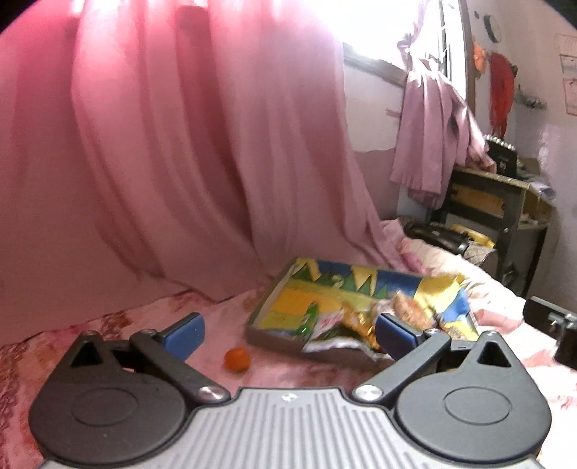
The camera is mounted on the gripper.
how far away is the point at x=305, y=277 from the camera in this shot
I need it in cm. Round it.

56 centimetres

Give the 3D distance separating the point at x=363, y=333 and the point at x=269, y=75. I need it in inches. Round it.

20 inches

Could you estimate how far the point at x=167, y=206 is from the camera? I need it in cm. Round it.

46 centimetres

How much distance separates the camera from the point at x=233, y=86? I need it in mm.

422 millimetres

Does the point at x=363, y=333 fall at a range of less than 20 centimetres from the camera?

No

